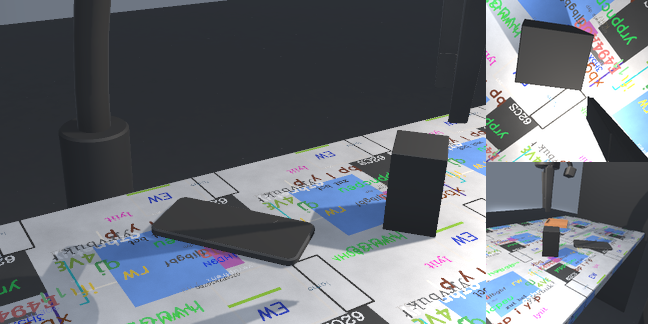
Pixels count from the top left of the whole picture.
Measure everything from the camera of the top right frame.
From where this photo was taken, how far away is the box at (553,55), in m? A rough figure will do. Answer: Approximately 0.16 m
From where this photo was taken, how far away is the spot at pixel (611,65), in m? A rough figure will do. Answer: Approximately 0.27 m
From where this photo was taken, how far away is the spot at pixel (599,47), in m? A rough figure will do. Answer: Approximately 0.25 m
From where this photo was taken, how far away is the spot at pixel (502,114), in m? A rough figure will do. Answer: Approximately 0.27 m
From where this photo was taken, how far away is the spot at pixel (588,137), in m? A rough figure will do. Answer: Approximately 0.31 m
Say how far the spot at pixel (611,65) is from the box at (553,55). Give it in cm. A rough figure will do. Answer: Approximately 13 cm
